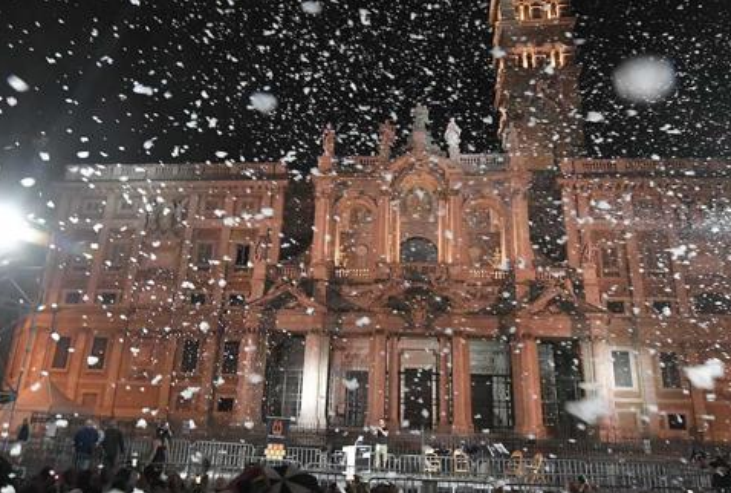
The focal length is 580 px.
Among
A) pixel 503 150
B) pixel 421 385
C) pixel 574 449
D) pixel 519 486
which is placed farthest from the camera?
pixel 503 150

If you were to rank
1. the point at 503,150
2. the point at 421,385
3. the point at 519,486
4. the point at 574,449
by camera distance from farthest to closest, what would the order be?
the point at 503,150, the point at 421,385, the point at 574,449, the point at 519,486

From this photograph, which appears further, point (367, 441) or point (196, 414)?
point (196, 414)

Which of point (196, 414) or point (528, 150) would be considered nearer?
point (196, 414)

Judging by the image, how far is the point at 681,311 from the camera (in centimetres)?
3171

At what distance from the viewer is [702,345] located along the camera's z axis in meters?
31.1

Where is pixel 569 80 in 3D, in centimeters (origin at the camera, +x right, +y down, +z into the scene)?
(1469, -1196, 4088)

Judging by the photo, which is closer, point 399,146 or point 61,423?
point 61,423

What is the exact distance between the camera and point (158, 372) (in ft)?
109

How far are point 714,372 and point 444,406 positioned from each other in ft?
47.6

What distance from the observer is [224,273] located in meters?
35.1

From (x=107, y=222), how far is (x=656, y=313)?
3331 centimetres

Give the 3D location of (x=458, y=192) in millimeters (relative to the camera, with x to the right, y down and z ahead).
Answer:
(5528, -3270, 34297)

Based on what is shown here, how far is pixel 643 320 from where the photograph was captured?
31.5 metres

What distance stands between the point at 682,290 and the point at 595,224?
5.75 meters

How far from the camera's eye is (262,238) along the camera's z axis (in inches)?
1384

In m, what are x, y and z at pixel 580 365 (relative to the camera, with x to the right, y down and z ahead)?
(11.19, 6.14, 30.36)

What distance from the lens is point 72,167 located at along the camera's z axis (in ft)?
125

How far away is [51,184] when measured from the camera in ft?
123

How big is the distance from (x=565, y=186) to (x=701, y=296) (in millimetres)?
9478

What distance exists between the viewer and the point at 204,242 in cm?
3607

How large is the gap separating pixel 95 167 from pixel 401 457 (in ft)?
99.2

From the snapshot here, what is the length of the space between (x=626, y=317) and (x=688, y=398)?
4931 millimetres
